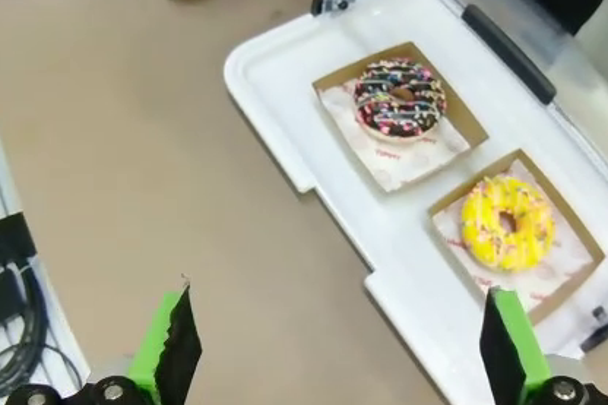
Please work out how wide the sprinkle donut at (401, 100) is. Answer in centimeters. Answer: around 9 cm
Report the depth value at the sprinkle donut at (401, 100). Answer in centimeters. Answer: around 53 cm
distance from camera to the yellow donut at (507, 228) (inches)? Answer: around 19 in
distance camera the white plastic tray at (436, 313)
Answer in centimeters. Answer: around 46 cm
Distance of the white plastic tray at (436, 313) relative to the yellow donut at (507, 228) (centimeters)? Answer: around 11 cm
